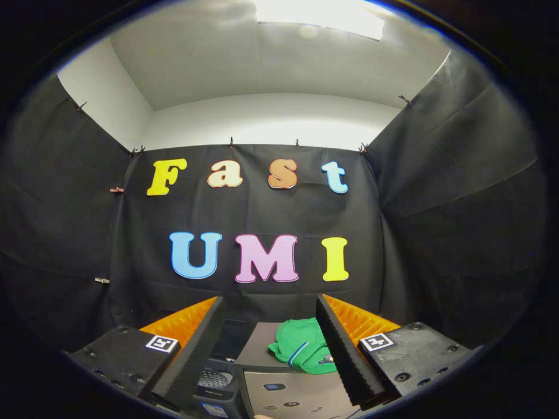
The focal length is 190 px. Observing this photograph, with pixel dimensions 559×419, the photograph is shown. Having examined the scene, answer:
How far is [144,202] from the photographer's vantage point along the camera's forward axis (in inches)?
40.02

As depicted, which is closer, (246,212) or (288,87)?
(246,212)

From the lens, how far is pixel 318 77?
5.268ft

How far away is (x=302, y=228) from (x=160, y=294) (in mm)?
938

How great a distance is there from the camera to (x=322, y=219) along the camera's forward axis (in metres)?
1.12

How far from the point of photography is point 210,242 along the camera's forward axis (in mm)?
983

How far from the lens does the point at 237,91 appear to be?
5.877 ft

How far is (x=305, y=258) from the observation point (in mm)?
1012

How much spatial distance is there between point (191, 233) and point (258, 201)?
0.45m

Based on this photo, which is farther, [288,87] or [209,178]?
[288,87]

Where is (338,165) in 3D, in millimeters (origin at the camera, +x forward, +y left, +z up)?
(1315, -427, 370)

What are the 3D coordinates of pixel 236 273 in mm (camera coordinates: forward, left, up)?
(929, 223, -386)

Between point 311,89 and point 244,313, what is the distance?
8.272 ft

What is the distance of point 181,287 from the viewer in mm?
849

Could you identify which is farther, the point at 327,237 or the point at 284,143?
the point at 284,143

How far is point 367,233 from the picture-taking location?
1.09 metres

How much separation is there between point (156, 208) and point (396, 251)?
1.48 metres

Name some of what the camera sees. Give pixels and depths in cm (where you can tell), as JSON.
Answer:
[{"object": "washing machine", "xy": [258, 349], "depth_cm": 33.0}, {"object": "round grille", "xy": [214, 380]}, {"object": "green garment", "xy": [303, 349], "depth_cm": 29.6}]
